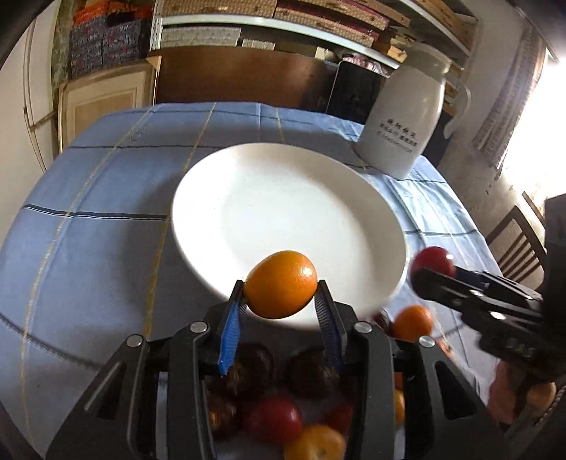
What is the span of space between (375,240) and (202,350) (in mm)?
233

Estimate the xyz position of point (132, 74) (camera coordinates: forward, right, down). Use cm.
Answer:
(63.4, -69.3, -74.6)

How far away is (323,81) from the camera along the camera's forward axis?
2.982ft

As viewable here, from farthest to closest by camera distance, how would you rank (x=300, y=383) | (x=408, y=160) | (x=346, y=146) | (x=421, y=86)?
(x=346, y=146) → (x=408, y=160) → (x=421, y=86) → (x=300, y=383)

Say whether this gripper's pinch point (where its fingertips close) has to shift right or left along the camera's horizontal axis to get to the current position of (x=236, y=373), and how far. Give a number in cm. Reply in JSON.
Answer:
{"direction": "left", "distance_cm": 2.9}

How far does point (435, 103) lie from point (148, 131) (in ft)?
1.834

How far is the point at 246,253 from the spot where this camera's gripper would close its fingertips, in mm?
81

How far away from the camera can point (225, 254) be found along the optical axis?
196mm

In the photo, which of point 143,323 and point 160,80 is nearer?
point 143,323

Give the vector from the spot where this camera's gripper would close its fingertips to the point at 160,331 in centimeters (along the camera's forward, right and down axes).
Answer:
(1.4, -9.7, 4.5)

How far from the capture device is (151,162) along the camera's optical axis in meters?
0.273

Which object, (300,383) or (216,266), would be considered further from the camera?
(216,266)

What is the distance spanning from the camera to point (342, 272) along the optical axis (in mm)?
213

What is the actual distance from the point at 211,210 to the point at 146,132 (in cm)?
27.3

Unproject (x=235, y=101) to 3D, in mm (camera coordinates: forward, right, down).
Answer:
(920, -219, -654)

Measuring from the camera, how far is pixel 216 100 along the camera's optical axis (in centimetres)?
89.2

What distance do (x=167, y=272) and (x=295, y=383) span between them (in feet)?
0.472

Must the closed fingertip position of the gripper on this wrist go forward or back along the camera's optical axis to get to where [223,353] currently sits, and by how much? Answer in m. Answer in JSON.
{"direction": "back", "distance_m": 0.061}

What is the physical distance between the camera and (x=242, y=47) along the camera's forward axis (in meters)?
0.731

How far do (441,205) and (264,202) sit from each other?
1.315 ft

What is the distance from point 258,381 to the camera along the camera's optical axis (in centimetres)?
12.3

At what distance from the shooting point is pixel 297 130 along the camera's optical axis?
439 millimetres

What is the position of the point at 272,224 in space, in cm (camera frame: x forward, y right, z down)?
(23.5, -0.8, -0.9)

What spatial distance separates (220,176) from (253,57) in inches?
36.49

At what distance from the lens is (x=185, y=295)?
17.0 cm

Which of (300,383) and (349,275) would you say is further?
(349,275)

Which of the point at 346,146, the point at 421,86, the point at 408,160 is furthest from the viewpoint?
the point at 346,146
